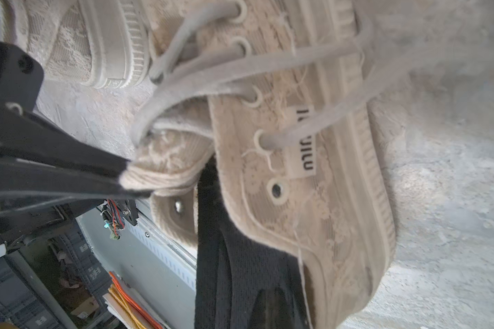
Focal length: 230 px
### Is the separation between the shoe near <66, 2> and the tool tip below 0.4 m? Reply YES or NO.
YES

